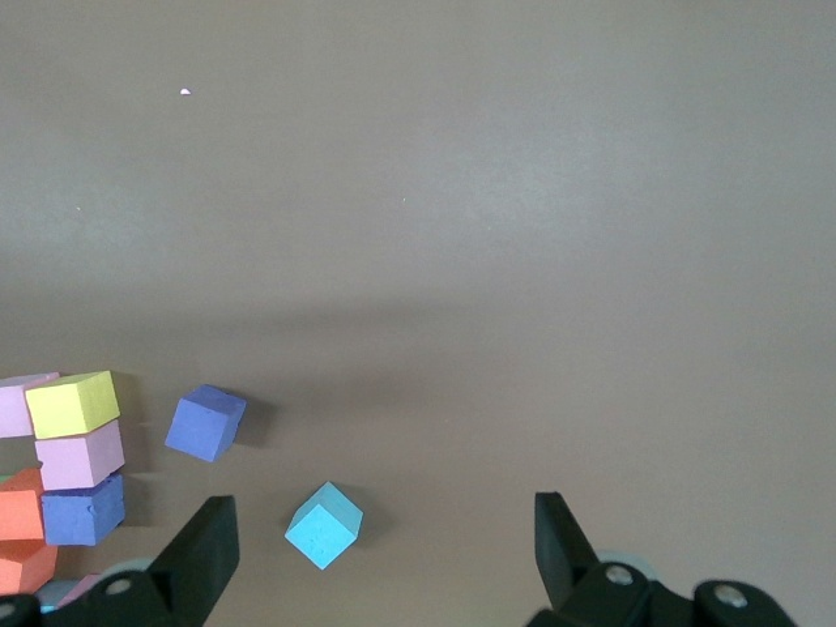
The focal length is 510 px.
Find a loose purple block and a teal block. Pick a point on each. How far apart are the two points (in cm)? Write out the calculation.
Loose purple block: pixel (204, 425), depth ≈ 56.1 cm
Teal block: pixel (324, 525), depth ≈ 57.7 cm
Offset in the image plane ≈ 17.7 cm
Depth offset = 57.7 - 56.1 = 1.6 cm
Straight-line distance = sqrt(offset in the image plane^2 + depth offset^2) = sqrt(17.7^2 + 1.6^2) = 17.8 cm
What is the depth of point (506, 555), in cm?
63.7
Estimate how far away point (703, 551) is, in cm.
62.7
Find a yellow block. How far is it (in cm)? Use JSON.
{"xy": [75, 402], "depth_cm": 56.2}
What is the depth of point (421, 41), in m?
0.55
